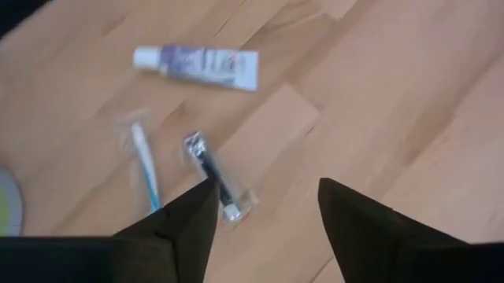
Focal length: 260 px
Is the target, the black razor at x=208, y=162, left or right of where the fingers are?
left
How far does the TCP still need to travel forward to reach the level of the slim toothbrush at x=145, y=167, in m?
0.094 m
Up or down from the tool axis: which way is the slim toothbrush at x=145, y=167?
down
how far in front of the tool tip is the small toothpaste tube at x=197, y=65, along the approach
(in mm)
127 mm
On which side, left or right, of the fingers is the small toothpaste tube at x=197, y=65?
left
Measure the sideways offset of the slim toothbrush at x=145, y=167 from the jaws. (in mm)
97 mm to the left
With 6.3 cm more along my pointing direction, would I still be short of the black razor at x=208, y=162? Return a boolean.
true
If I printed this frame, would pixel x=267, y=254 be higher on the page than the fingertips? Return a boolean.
false
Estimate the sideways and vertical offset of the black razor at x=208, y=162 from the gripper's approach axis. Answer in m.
0.046 m to the left / 0.035 m down
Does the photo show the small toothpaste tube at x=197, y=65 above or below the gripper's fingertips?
above
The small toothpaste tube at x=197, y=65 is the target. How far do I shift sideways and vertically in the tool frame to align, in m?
0.055 m to the left / 0.042 m up
